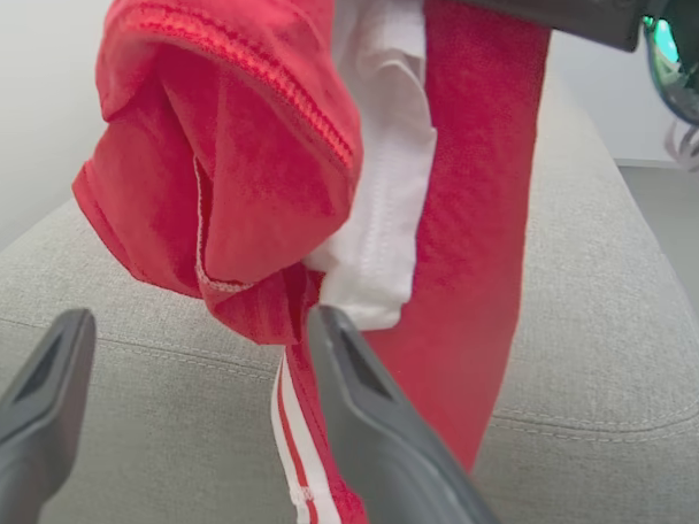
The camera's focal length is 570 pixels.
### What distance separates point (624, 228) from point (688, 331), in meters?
0.110 meters

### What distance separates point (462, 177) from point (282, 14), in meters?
0.089 meters

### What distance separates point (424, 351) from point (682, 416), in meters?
0.194 meters

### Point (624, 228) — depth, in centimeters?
46.1 centimeters

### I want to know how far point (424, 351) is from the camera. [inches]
7.7 inches

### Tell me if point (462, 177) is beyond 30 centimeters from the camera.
no

